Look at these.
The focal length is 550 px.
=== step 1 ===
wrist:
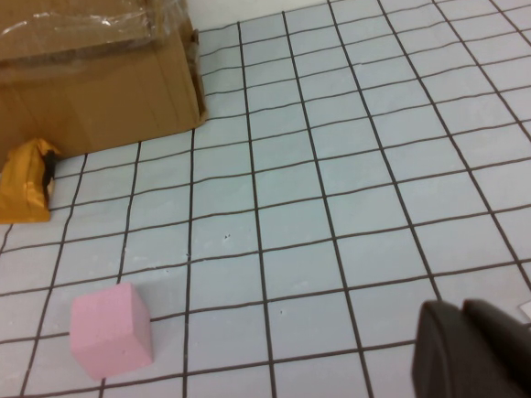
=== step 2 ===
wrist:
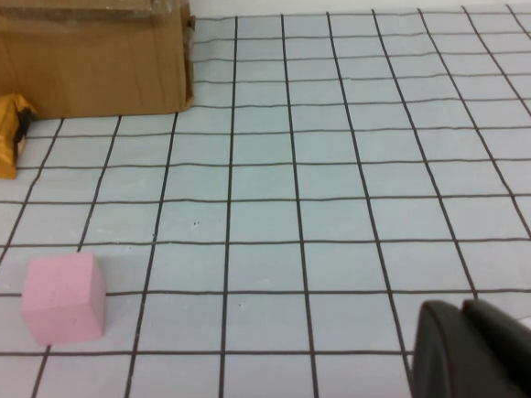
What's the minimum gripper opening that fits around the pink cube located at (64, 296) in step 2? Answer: around 5.2 centimeters
